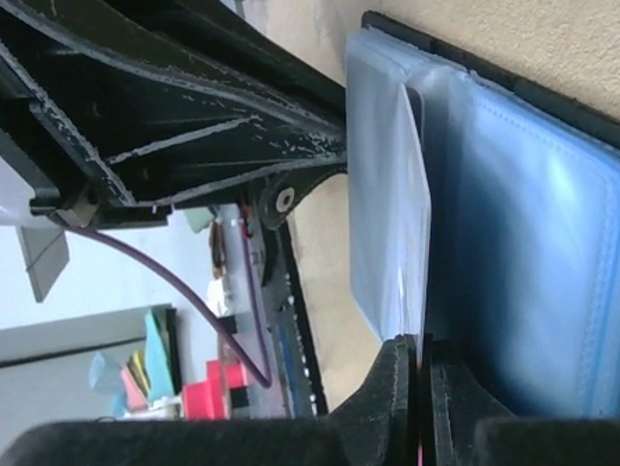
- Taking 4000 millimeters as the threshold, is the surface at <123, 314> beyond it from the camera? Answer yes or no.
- No.
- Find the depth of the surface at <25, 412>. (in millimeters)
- About 2771 millimeters.
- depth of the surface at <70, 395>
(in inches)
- About 110.9 inches.
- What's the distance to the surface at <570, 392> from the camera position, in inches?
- About 3.7 inches.
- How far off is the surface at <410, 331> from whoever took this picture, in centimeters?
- About 14.7 centimeters.
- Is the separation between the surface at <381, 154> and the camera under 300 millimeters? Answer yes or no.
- Yes.
